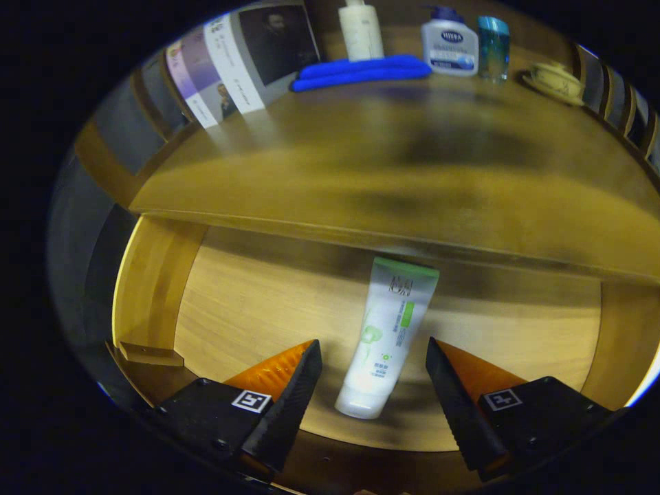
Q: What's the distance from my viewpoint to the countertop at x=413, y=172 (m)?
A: 0.09
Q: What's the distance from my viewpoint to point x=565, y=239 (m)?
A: 0.05
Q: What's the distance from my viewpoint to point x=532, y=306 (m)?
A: 0.13
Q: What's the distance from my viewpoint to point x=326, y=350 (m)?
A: 0.18
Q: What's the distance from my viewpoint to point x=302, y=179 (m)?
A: 0.10
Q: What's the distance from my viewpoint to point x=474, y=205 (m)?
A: 0.07
